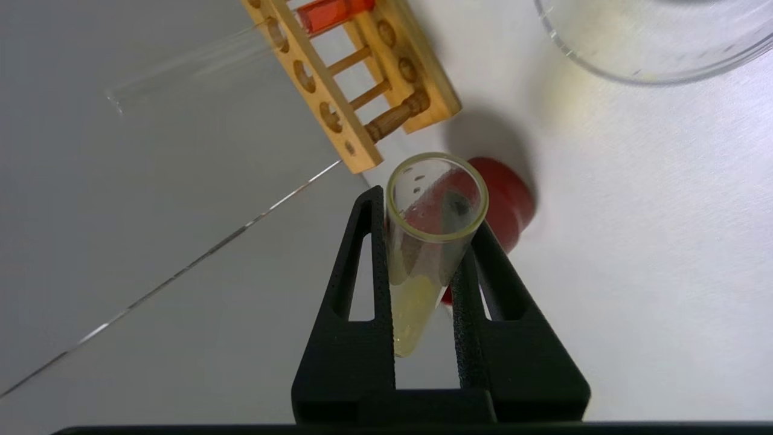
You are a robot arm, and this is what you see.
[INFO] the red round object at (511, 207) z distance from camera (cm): 27.4
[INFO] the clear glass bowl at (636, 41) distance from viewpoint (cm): 17.6
